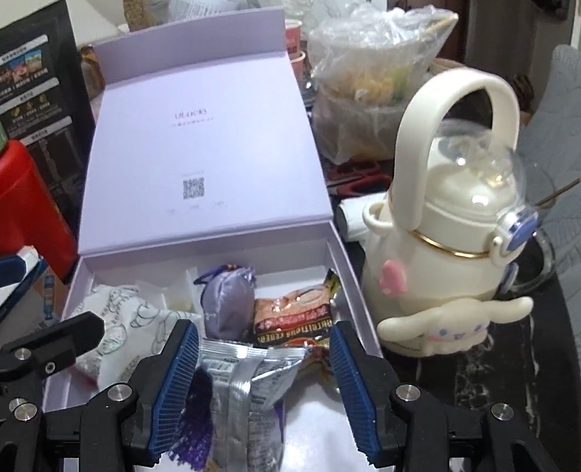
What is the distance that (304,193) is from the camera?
276mm

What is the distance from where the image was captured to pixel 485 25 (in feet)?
7.710

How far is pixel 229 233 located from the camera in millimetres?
262

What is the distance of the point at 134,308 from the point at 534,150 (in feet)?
2.742

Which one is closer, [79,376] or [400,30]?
[79,376]

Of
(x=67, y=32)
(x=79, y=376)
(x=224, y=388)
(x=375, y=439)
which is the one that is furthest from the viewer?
(x=67, y=32)

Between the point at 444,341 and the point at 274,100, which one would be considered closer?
the point at 444,341

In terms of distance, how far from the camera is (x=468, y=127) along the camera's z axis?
15.2 cm

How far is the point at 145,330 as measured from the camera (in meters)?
0.180

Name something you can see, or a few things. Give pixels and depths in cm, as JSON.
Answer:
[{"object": "silver packet", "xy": [258, 411], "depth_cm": 16.9}, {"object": "open lilac box", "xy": [212, 173], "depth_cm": 28.0}]

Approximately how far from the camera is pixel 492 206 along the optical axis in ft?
0.469

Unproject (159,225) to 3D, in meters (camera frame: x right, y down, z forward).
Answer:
(-0.108, -0.009, 0.261)

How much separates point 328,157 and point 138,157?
9.34 inches

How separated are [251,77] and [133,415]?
33.7 cm

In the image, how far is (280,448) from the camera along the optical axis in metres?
0.178

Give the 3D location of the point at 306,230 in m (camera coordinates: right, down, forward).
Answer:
(0.013, -0.005, 0.272)

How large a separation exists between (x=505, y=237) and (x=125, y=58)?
39.7cm

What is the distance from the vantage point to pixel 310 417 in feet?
0.683
